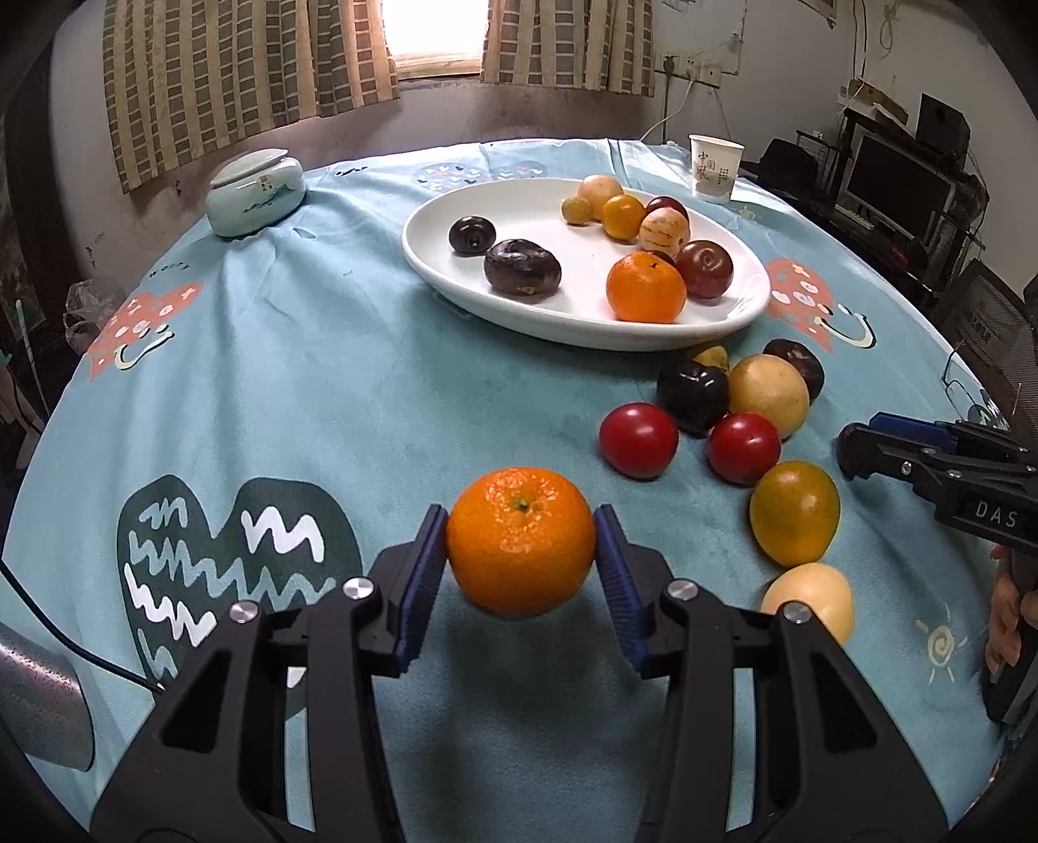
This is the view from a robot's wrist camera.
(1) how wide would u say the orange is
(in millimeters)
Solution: From the image, the width of the orange is estimated at 42mm.
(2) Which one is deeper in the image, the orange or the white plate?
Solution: Of the white plate and the orange, the more remote from the camera is the white plate.
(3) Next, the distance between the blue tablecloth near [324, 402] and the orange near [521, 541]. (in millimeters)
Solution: The blue tablecloth and the orange are 135mm apart.
